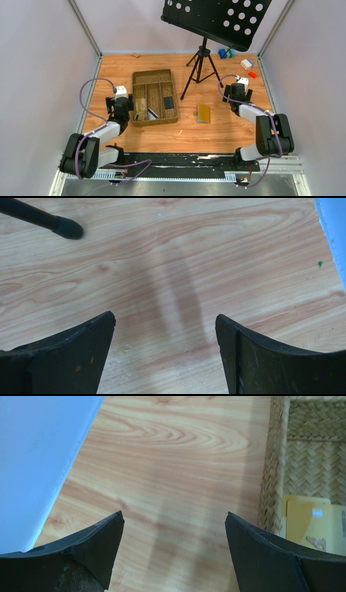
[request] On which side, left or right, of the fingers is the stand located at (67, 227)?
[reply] Left.
